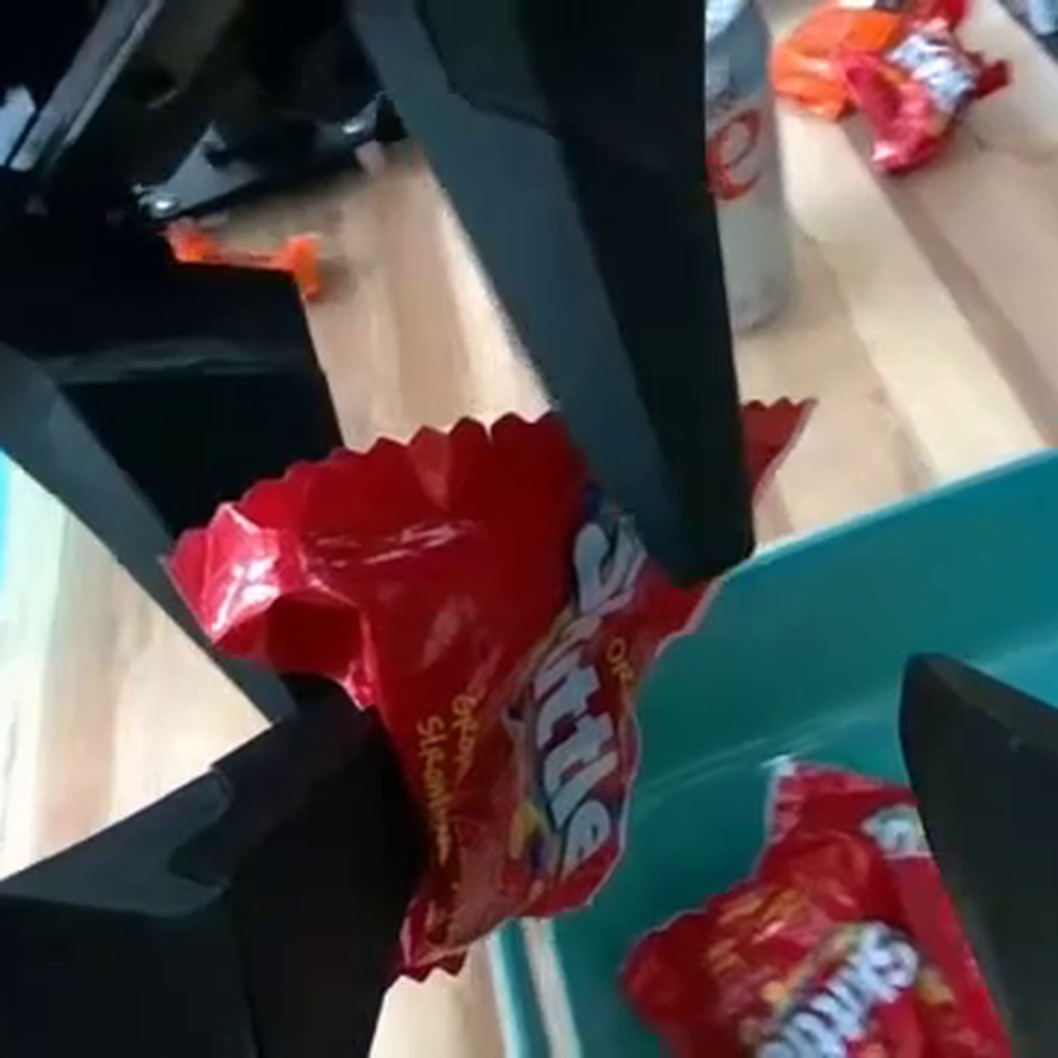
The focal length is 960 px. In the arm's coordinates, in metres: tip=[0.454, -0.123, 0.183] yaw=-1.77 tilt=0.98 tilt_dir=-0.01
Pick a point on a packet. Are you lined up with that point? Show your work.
Packet: pixel (456, 692)
Going straight down, the gripper lands at: (681, 703)
Gap right in the picture ≈ -0.016 m
Gap up in the picture ≈ -0.008 m
Picture right, in the arm's axes = (cos(yaw), sin(yaw)) = (cos(-1.77), sin(-1.77)) = (-0.198, -0.980)
Picture up, in the arm's axes = (-sin(yaw), cos(yaw)) = (0.980, -0.198)
Move = gap right × picture right + gap up × picture up = -0.016 × (-0.198, -0.980) + (-0.008) × (0.980, -0.198) = (-0.005, 0.017) m
New position = tip + move = (0.454, -0.123) + (-0.005, 0.017) = (0.449, -0.106) m
Distance to move = √((-0.005)² + 0.017²) = 0.018 m
Lined up (within 0.02 m)? 0.018 < 0.02, so yes
